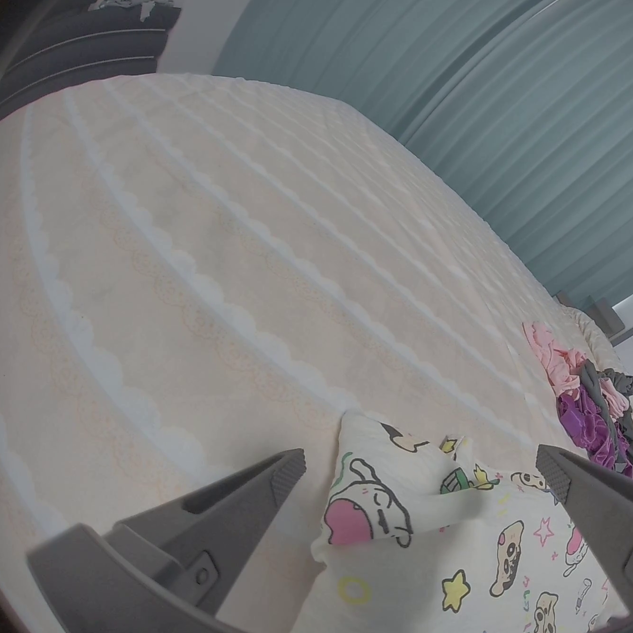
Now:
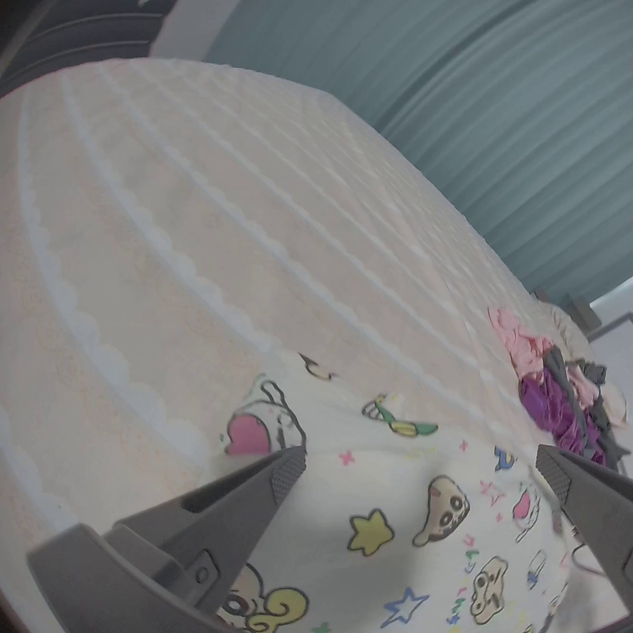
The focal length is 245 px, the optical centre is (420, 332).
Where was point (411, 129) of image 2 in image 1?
[428, 136]
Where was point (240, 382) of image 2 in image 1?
[324, 448]
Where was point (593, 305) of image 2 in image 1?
[616, 308]
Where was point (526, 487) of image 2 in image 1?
hidden
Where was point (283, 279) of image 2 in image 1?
[345, 324]
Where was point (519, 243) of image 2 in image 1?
[542, 247]
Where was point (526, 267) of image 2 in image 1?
[548, 271]
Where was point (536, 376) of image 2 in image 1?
[572, 393]
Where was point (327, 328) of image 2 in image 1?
[394, 373]
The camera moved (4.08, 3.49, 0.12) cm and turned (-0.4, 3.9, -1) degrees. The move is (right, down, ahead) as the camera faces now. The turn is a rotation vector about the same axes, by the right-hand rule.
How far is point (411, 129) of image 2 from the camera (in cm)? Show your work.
Same point in image 1: (428, 136)
Lens distortion: too large to triangulate
Depth by eye ≈ 110.1 cm
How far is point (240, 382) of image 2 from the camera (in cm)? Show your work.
Same point in image 1: (324, 448)
Lens distortion: too large to triangulate
Depth by eye ≈ 12.3 cm
